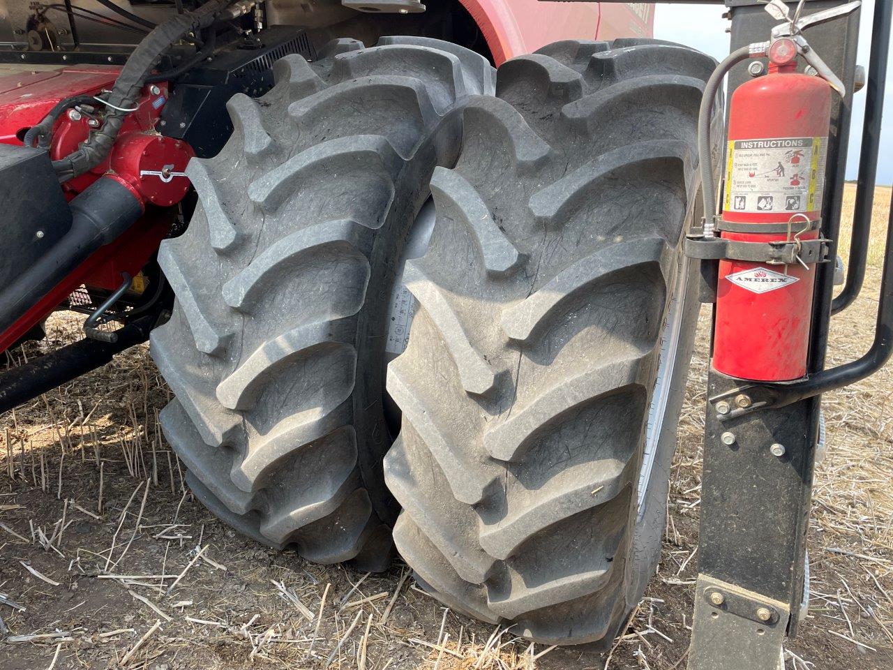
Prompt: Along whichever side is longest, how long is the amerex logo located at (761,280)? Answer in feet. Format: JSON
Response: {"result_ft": 0.3}

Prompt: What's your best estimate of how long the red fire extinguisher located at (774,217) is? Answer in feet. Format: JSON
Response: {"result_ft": 1.5}

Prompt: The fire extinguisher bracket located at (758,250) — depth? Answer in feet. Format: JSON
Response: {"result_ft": 5.6}

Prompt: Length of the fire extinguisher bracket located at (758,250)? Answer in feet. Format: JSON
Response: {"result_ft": 0.6}

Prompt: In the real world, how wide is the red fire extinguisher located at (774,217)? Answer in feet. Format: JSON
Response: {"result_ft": 0.4}

